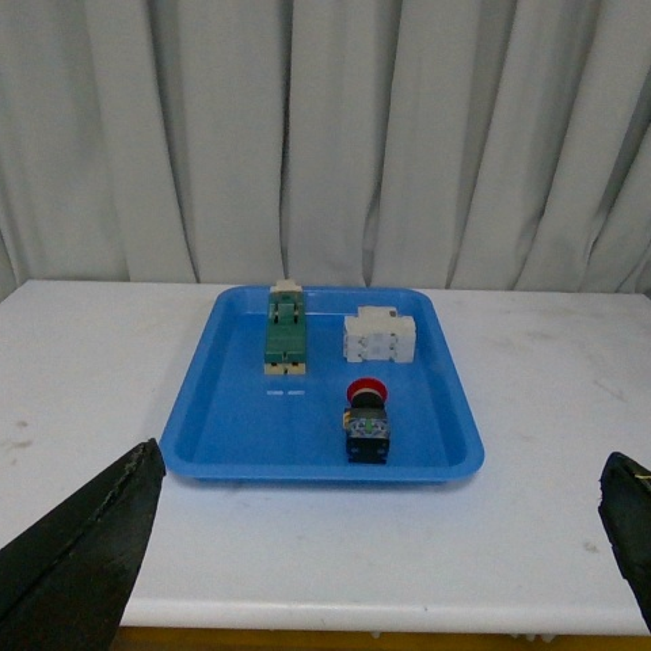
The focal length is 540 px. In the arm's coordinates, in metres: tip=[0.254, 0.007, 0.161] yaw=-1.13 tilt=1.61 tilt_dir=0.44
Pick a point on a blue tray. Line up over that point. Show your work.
Blue tray: pixel (242, 423)
Spot straight below the gripper: below the image
Offset right in the image ≈ -0.080 m
Offset up in the image ≈ 0.325 m
Image right, in the arm's axes = (cos(yaw), sin(yaw)) = (cos(-1.13), sin(-1.13)) = (0.427, -0.904)
Image up, in the arm's axes = (-sin(yaw), cos(yaw)) = (0.904, 0.427)
Move = offset right × image right + offset up × image up = -0.080 × (0.427, -0.904) + 0.325 × (0.904, 0.427) = (0.260, 0.211) m
Goal = tip + move = (0.254, 0.007) + (0.260, 0.211) = (0.514, 0.218) m
Length of the move = √(0.260² + 0.211²) = 0.335 m
Already lined up (within 0.02 m)? 0.335 ≥ 0.02, so no
